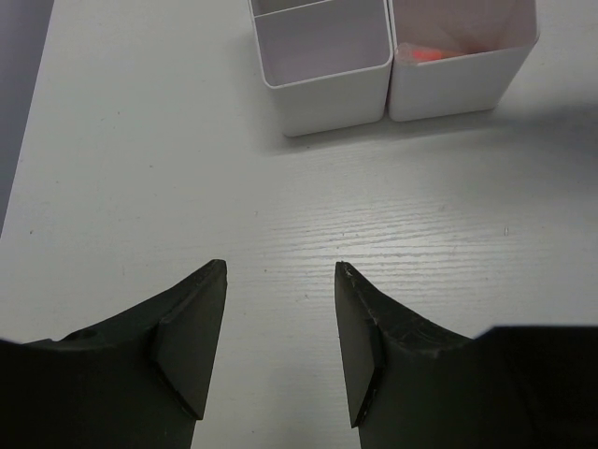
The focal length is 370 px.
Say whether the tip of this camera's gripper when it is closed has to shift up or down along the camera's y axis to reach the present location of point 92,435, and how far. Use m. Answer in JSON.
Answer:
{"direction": "down", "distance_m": 0.017}

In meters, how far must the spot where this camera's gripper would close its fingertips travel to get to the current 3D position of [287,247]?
0.152

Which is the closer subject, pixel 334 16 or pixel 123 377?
pixel 123 377

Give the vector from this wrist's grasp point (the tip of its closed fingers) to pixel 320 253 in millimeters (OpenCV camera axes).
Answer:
(28, 3, 145)

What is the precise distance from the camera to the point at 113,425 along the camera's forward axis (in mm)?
64

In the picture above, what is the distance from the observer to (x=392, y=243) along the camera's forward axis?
0.287 m

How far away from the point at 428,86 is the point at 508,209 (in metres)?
0.112

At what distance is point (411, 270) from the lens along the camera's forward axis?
10.97 inches

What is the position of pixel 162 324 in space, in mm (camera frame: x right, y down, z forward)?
(-29, 22, 82)

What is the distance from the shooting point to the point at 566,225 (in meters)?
0.269

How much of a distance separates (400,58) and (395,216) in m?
0.116

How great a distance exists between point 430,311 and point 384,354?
0.221 m

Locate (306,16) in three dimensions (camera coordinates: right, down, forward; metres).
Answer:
(0.010, -0.153, 0.264)

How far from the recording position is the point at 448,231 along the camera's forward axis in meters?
0.283

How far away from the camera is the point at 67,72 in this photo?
407mm

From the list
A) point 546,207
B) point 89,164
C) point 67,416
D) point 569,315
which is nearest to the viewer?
point 67,416

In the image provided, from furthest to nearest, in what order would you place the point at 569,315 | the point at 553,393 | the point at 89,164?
the point at 89,164
the point at 569,315
the point at 553,393

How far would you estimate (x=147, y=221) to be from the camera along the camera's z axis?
0.331m

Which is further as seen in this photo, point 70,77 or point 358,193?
point 70,77

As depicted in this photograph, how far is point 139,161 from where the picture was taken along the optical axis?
353mm

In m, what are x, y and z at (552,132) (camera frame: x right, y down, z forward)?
(0.210, -0.077, 0.292)

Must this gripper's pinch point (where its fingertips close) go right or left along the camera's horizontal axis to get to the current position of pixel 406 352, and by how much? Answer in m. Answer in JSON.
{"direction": "right", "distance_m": 0.023}

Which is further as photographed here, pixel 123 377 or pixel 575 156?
pixel 575 156

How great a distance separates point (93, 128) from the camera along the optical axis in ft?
1.232

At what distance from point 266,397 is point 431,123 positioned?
0.258 metres

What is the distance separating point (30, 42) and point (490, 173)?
530mm

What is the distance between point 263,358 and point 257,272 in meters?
0.067
